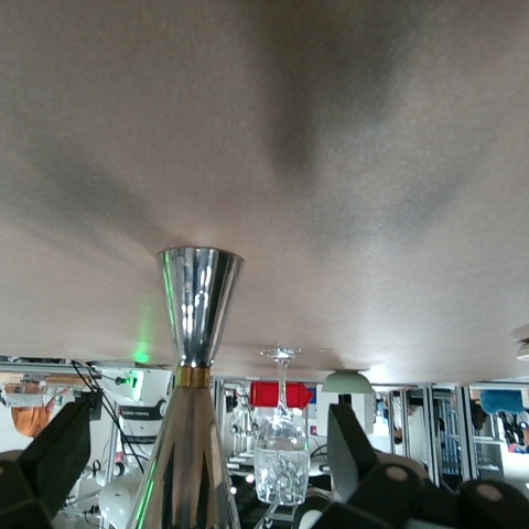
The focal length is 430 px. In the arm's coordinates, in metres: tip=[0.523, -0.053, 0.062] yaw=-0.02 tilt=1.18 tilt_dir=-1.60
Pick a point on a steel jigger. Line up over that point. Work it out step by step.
Steel jigger: at (196, 331)
Spot straight below the gripper: (208, 430)
Error right in the image ≈ -0.006 m
Error up in the image ≈ -0.004 m
Image right, in the arm's axes = (cos(yaw), sin(yaw)) = (cos(-0.02), sin(-0.02)) = (1.000, -0.020)
Image up, in the arm's axes = (-sin(yaw), cos(yaw)) = (0.020, 1.000)
Move = error right × image right + error up × image up = -0.006 × (1.000, -0.020) + (-0.004) × (0.020, 1.000) = (-0.006, -0.004) m
Target = tip + move = (0.523, -0.053) + (-0.006, -0.004) = (0.517, -0.057) m
Length of the move = √((-0.006)² + (-0.004)²) = 0.007 m
Lined up to begin with (within 0.02 m)? 0.007 < 0.02, so yes
